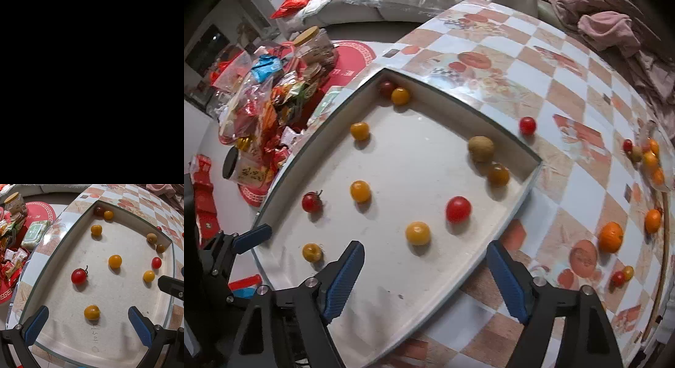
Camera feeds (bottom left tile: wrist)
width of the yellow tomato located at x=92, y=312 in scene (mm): 22
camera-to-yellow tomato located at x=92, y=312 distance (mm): 119
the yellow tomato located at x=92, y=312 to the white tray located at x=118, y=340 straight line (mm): 71
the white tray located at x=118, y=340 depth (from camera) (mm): 127
